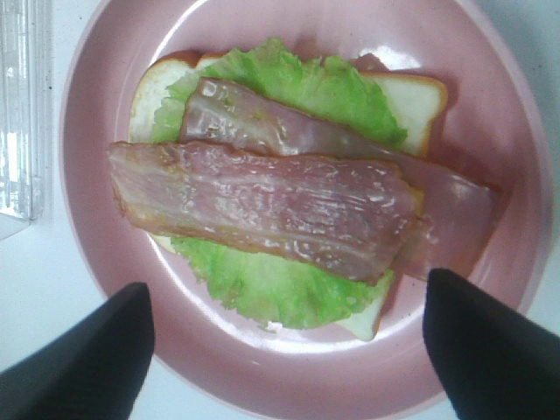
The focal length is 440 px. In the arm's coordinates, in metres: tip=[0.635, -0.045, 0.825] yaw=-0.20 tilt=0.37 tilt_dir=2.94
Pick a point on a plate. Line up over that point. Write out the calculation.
Plate: pixel (321, 374)
Spot straight below the gripper: (325, 233)
Error right in the picture: about -0.002 m
Error up in the picture: about -0.084 m
Picture right, in the arm's axes = (cos(yaw), sin(yaw)) = (cos(-0.20), sin(-0.20)) = (0.980, -0.199)
Picture up, in the arm's axes = (-sin(yaw), cos(yaw)) = (0.199, 0.980)
Move = error right * picture right + error up * picture up = -0.002 * (0.980, -0.199) + (-0.084) * (0.199, 0.980) = (-0.019, -0.082) m
New position = tip + move = (0.635, -0.045) + (-0.019, -0.082) = (0.616, -0.127) m
Length of the move = sqrt((-0.019)^2 + (-0.082)^2) = 0.084 m
Lined up to begin with (within 0.02 m)? 0.084 >= 0.02, so no
